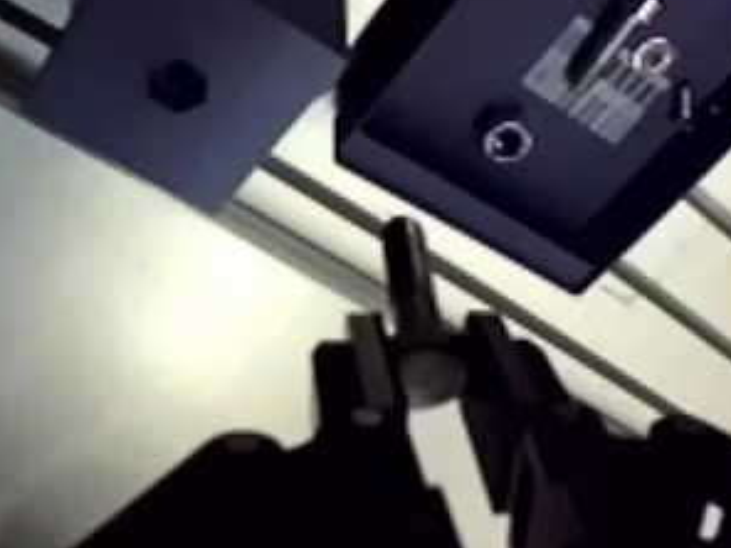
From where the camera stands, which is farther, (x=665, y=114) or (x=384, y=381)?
(x=665, y=114)

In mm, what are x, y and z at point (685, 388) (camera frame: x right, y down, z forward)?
(170, 61, 481)

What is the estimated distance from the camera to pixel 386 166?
35.0 cm

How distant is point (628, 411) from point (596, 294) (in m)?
0.091

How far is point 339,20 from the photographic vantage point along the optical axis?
0.958 feet

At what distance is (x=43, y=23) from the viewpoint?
1.136 feet

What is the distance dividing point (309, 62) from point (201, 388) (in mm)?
225

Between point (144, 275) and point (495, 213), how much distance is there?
0.505ft

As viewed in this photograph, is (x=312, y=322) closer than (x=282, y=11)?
No

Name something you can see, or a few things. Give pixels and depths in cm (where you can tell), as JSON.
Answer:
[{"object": "small silvery pin", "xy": [633, 25], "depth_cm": 32.5}, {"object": "little dark ring", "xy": [512, 141]}]

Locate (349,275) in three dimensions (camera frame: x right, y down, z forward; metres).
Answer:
(-0.007, 0.001, 0.420)

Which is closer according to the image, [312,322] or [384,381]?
[384,381]

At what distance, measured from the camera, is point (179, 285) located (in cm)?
41.2

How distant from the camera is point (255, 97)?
28.3 cm

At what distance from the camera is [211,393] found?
460 mm

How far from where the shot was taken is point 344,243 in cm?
41.2

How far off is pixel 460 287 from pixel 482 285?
11mm

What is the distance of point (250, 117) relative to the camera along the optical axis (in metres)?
0.288
